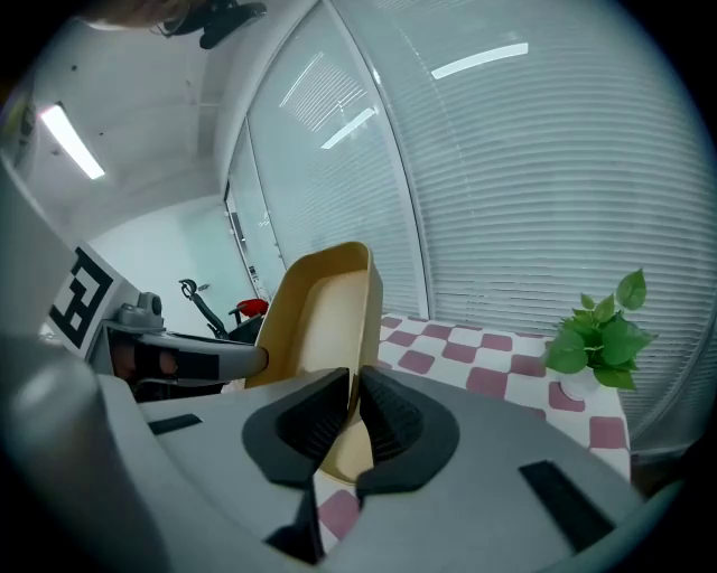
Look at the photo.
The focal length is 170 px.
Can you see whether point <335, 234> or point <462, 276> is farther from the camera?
Point <335, 234>
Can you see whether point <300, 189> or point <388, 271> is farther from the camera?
Point <300, 189>
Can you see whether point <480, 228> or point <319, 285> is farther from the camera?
Point <480, 228>
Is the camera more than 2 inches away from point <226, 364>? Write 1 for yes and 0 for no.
1
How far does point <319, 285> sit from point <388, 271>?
About 18 inches
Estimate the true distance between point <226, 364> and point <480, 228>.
About 21 inches
